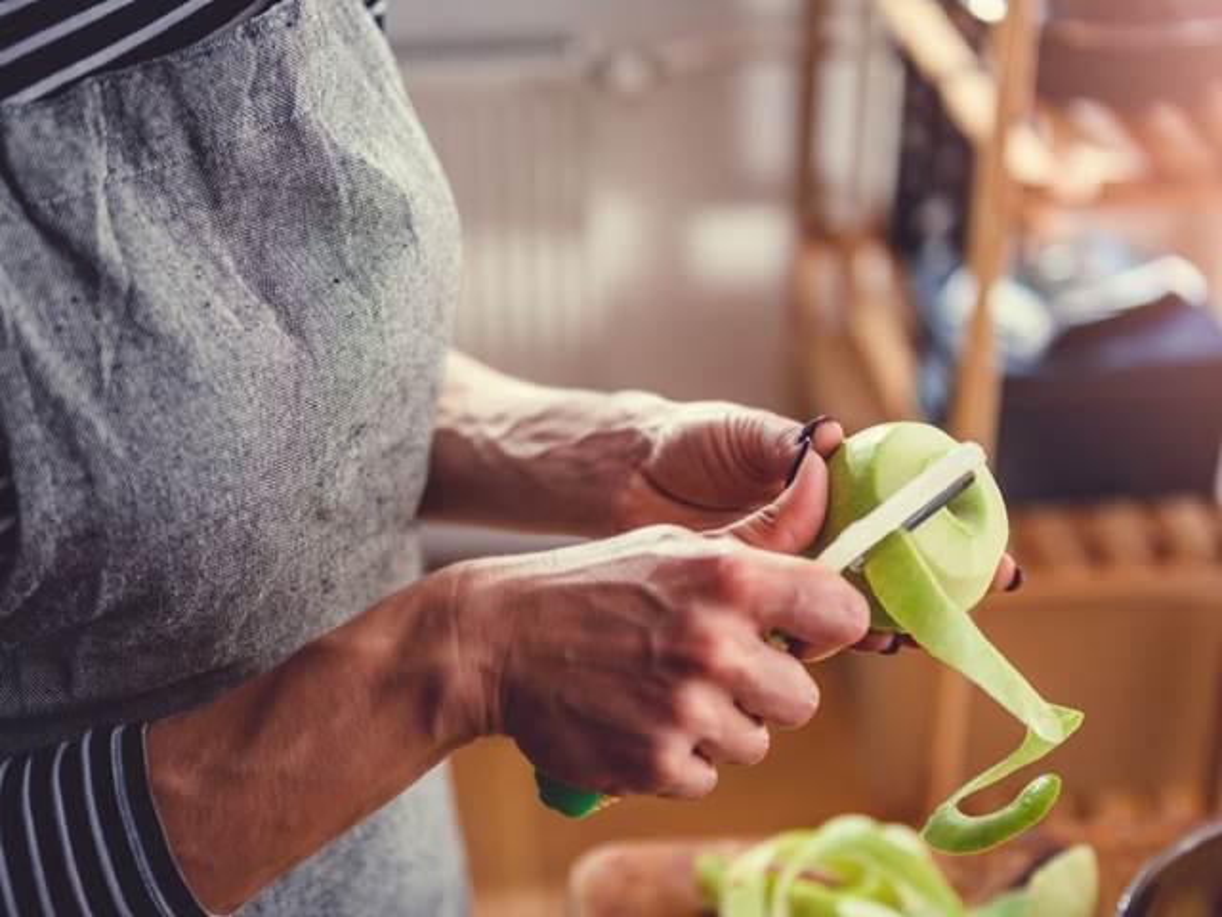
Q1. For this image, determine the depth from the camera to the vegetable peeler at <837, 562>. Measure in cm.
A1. Roughly 83.1 centimetres.

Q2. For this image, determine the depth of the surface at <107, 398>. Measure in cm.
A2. Roughly 85.4 centimetres.

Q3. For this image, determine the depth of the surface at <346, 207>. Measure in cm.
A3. Roughly 91.2 centimetres.

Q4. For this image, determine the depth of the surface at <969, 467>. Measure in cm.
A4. Roughly 84.8 centimetres.

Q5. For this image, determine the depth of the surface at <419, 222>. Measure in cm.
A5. Roughly 93.8 centimetres.

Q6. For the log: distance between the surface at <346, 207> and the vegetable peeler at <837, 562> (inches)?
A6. Straight line: 8.6 inches.

